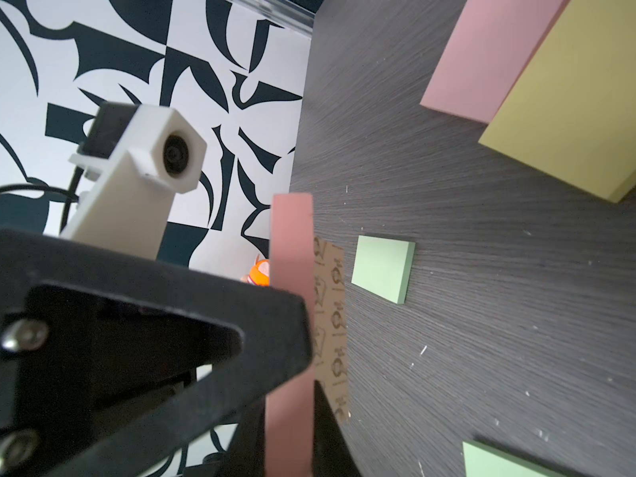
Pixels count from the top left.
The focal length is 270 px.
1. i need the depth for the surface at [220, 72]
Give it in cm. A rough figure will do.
Roughly 57 cm
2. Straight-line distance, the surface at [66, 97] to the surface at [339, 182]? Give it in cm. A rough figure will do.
Roughly 52 cm
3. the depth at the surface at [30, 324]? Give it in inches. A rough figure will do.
Roughly 2 in
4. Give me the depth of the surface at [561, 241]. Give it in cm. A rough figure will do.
Roughly 15 cm
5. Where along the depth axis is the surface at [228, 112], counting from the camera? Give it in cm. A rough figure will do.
Roughly 58 cm
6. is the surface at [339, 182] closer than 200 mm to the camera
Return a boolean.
False
